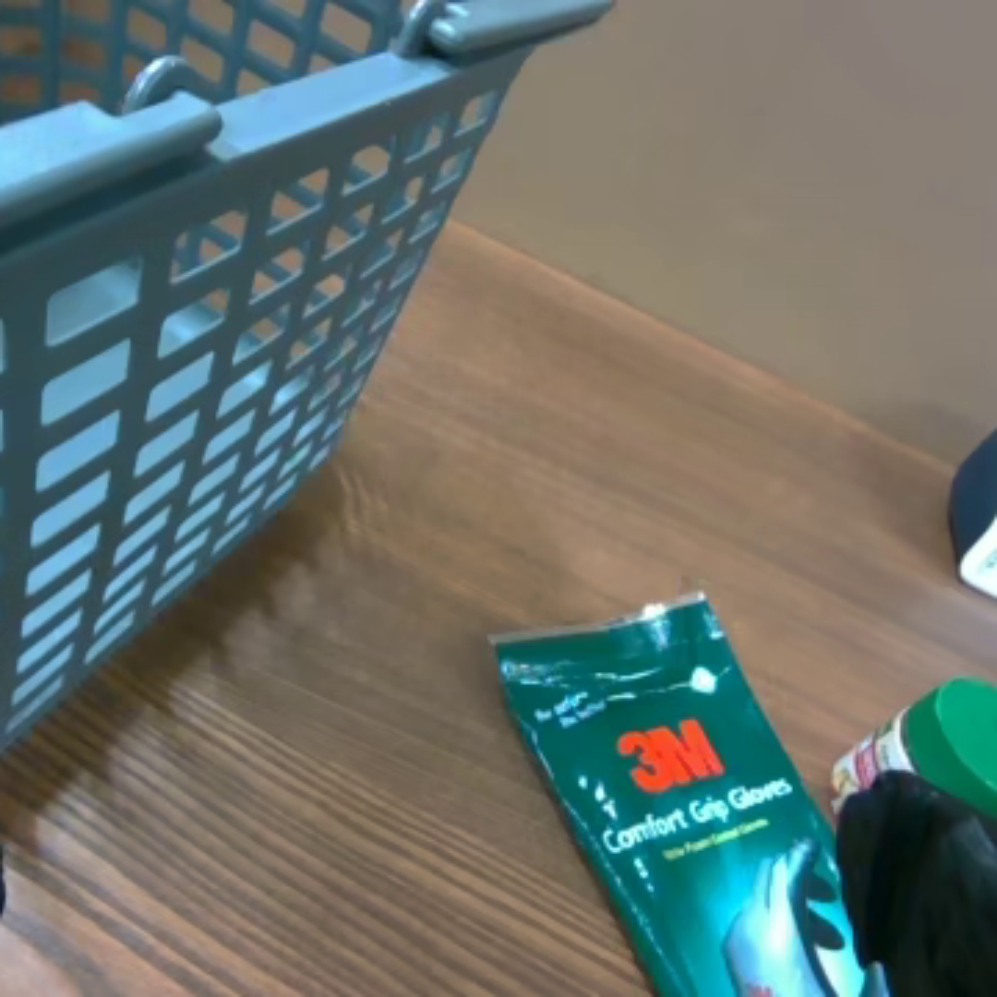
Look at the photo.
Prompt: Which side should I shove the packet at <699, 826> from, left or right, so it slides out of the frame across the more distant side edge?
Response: right

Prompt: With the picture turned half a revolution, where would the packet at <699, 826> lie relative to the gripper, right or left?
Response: left

